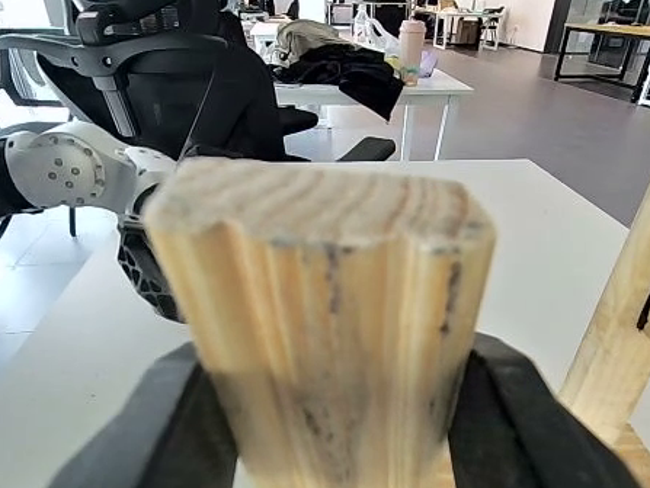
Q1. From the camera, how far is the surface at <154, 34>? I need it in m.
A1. 0.809m

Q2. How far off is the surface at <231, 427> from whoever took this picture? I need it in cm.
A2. 7.7cm

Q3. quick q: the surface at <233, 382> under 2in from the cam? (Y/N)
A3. N

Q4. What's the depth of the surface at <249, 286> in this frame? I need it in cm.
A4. 6.6cm

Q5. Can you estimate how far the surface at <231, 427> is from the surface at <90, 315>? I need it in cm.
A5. 40.9cm

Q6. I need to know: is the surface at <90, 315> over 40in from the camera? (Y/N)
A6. N

